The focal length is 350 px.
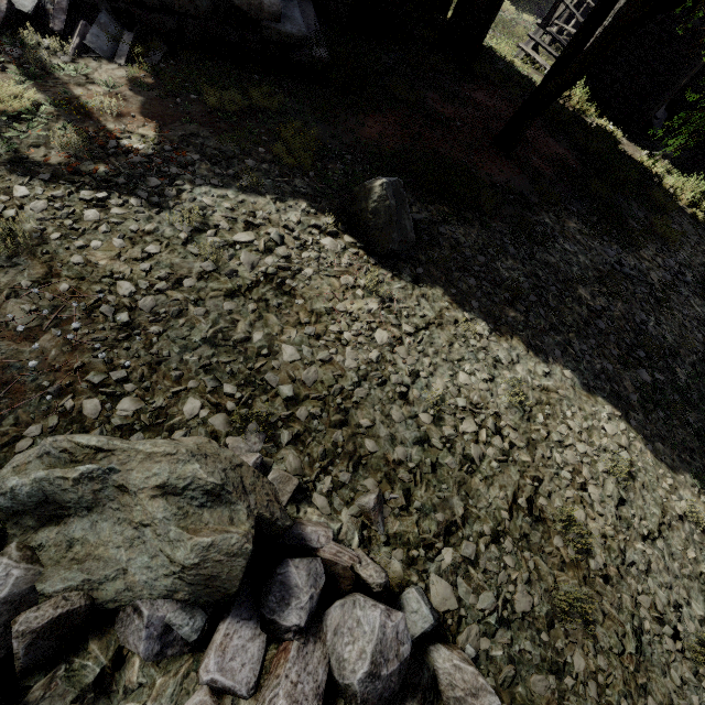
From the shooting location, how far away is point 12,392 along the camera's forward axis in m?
2.95

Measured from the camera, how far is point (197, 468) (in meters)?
2.22

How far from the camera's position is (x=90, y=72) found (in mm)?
5375

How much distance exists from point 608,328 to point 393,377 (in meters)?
4.71

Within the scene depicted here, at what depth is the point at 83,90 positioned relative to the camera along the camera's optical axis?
201 inches

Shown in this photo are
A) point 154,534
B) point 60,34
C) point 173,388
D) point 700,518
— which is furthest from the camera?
point 60,34

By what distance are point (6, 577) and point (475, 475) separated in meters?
3.91

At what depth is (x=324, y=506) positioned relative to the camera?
10.6ft

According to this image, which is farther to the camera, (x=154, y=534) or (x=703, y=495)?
(x=703, y=495)

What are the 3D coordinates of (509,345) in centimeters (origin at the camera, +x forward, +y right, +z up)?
(523, 233, 11)

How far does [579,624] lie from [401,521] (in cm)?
208

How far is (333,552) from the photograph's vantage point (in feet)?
9.11

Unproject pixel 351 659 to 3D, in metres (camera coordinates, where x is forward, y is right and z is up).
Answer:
(2.29, 0.00, -2.00)

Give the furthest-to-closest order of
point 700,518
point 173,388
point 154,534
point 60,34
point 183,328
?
point 60,34 → point 700,518 → point 183,328 → point 173,388 → point 154,534

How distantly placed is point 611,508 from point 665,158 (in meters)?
13.2

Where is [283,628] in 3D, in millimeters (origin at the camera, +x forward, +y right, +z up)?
(2295, -448, -1796)

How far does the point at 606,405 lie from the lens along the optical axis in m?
5.27

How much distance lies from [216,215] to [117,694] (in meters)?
4.63

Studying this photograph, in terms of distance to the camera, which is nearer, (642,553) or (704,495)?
(642,553)

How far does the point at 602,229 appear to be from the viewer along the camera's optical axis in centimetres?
812

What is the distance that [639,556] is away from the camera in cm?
415

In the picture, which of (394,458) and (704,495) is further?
(704,495)

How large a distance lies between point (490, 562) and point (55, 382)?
4.39 meters
